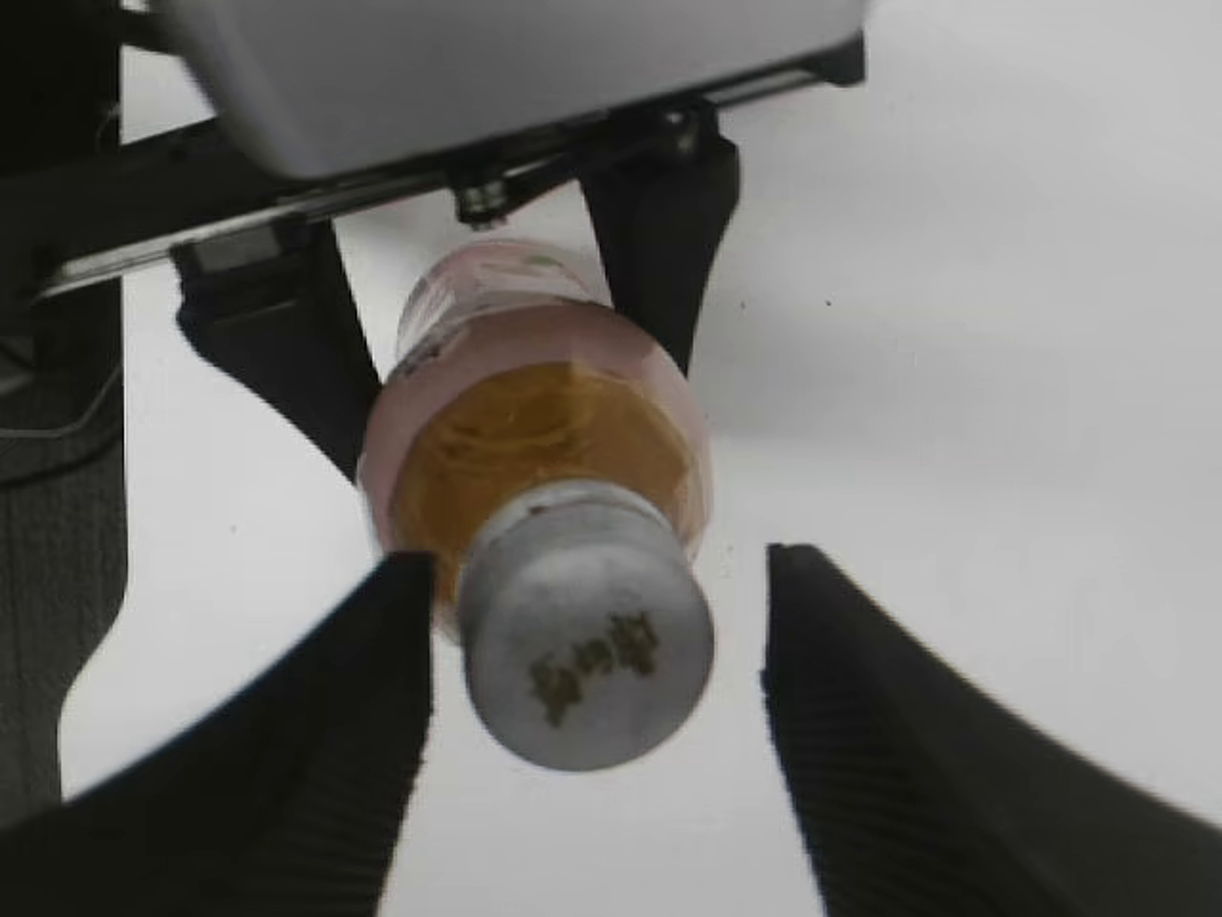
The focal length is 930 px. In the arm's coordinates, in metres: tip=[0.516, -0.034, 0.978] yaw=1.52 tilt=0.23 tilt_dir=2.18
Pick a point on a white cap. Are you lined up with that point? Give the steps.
White cap: pixel (583, 639)
Where the gripper would land: (606, 620)
Gap right in the image: about -0.006 m
Gap up in the image: about 0.007 m, ignoring height (the point only appears below the landing spot because of the viewpoint)
Image right, in the arm's axes = (cos(yaw), sin(yaw)) = (cos(1.52), sin(1.52)) = (0.051, 0.999)
Image up, in the arm's axes = (-sin(yaw), cos(yaw)) = (-0.999, 0.051)
Move = gap right * image right + gap up * image up = -0.006 * (0.051, 0.999) + 0.007 * (-0.999, 0.051) = (-0.007, -0.006) m
Goal = tip + move = (0.516, -0.034) + (-0.007, -0.006) = (0.509, -0.040) m
Distance to move = sqrt((-0.007)^2 + (-0.006)^2) = 0.009 m
Lined up (within 0.02 m)? 0.009 < 0.02, so yes
